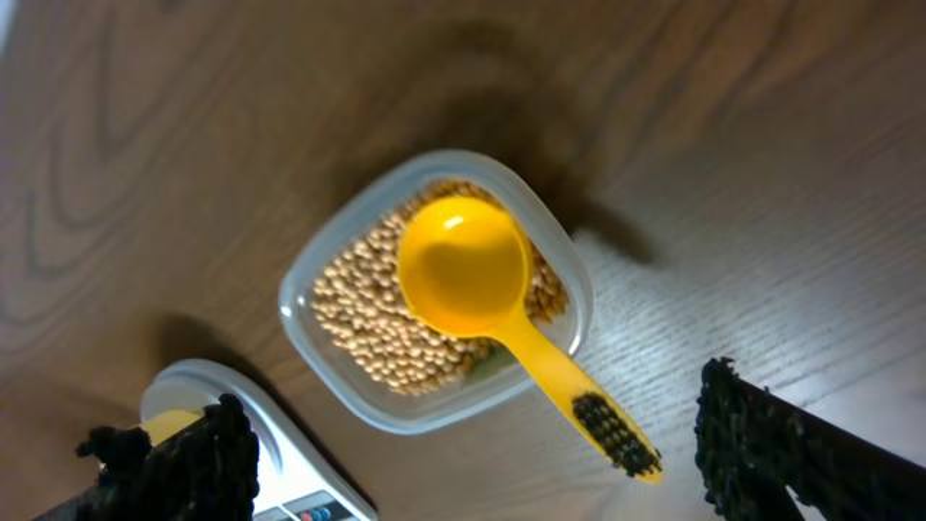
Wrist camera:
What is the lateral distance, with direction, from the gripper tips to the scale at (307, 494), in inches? Something like 5.3 inches to the left.
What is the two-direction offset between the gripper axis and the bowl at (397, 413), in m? It's 0.036 metres to the left and 0.122 metres down in the gripper's frame.
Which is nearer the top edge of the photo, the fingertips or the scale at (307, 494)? The fingertips are closer to the top edge than the scale at (307, 494).
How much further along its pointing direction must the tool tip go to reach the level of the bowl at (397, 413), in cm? 13.6 centimetres from the fingertips.
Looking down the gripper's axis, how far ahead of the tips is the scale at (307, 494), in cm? That'd be 21.7 centimetres.
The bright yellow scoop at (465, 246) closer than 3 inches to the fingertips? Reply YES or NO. NO
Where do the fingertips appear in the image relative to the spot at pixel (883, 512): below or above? In the image, the fingertips are above the spot at pixel (883, 512).
